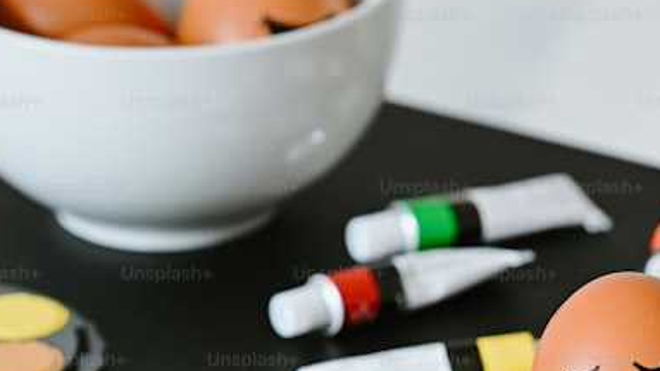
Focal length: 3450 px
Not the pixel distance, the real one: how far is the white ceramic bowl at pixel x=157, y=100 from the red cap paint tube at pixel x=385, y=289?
~7.6cm
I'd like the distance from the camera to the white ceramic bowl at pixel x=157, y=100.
~87.3cm
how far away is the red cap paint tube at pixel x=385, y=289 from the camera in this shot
~89.2cm
